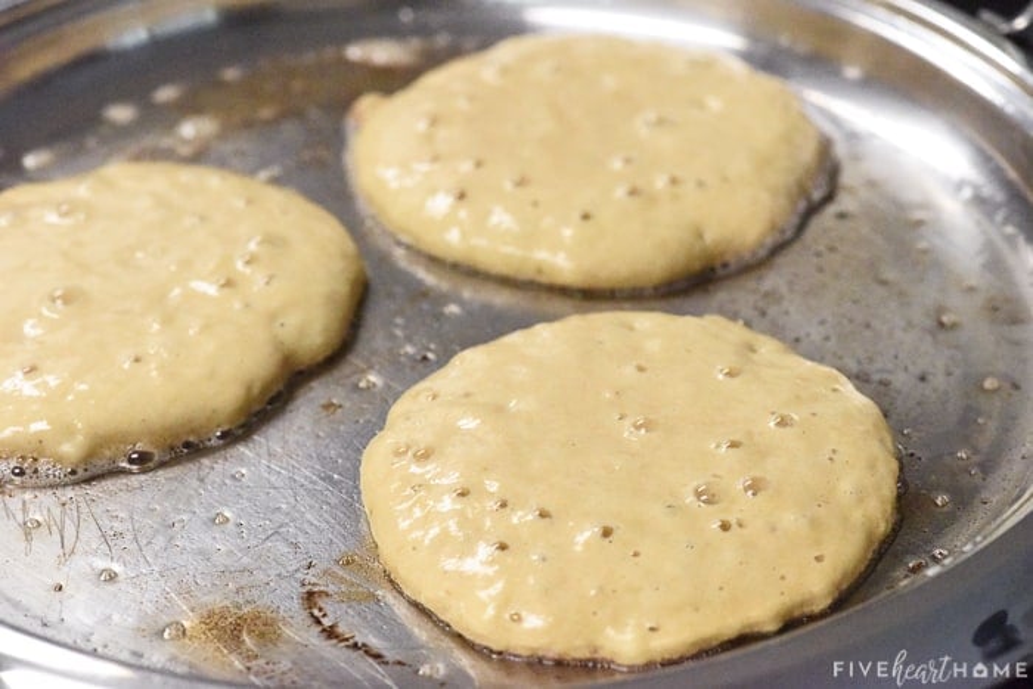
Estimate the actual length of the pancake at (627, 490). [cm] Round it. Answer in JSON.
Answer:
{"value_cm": 11}
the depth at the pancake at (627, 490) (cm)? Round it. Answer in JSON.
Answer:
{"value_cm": 39}
